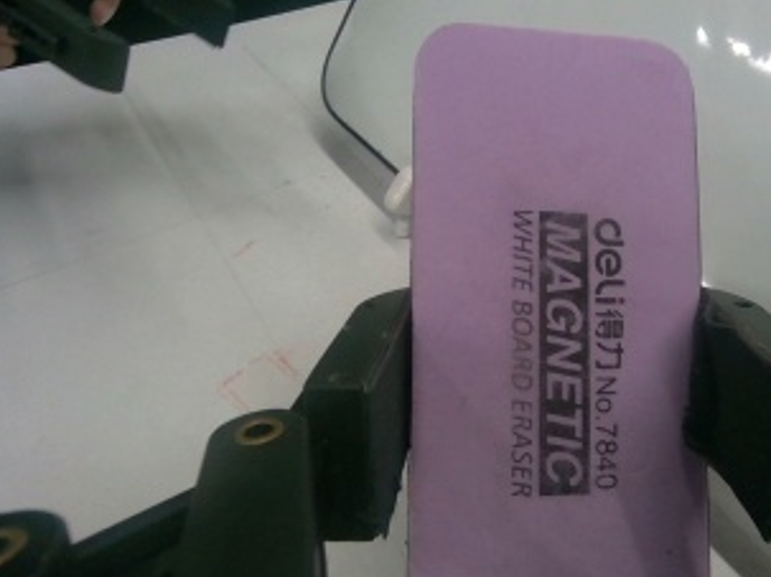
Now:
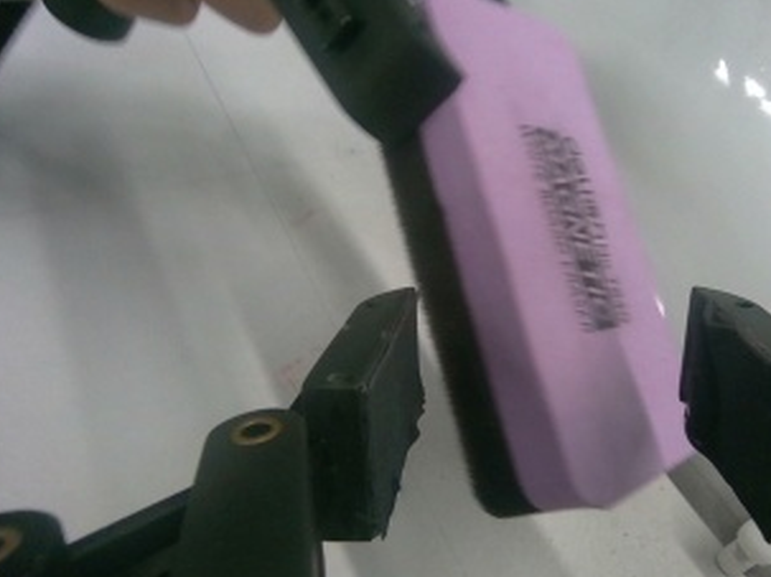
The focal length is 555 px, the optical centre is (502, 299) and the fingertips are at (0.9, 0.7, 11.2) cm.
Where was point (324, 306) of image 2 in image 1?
[264, 323]
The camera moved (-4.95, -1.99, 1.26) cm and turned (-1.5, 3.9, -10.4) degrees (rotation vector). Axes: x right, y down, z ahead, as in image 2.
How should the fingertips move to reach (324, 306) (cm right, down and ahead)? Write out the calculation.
In image 1: (264, 323)
Lens distortion: small
Corrected for the turn = (264, 323) rotated by (1.5, -3.9, 10.4) degrees = (219, 261)
Parallax in x = 219 - 324 = -105 px
Pixels from centre = 219 - 502 = -283 px
Depth = (focal length * move right - pixels from centre * move ahead) / parallax = (555 * (-4.95) - (-283) * 1.26) / (-105) = (-2747.25 - (-356.58)) / (-105) = -2390.67 / (-105) = 22.8 cm
Right of the camera = (x - centre x) * depth / focal length = (324 - 502) * 22.8 / 555 = -7.3 cm
Down from the camera = (y - centre y) * depth / focal length = (306 - 299) * 22.8 / 555 = 0.3 cm
Offset = (right, down, depth) - fingertips = (-7.3, 0.3, 22.8) - (0.9, 0.7, 11.2) = (-8.2, -0.4, 11.6) cm
Between the fingers? no
